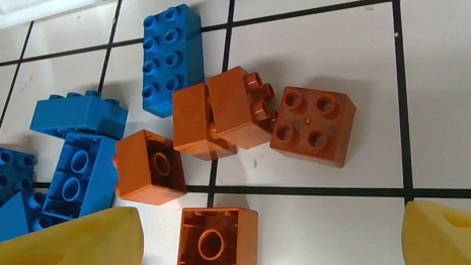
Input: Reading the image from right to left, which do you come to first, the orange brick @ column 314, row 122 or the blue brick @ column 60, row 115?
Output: The orange brick
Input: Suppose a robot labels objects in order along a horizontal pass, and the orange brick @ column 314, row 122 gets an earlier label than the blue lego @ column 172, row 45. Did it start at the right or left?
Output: Right
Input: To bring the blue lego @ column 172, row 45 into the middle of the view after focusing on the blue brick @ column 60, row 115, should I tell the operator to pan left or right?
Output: Right
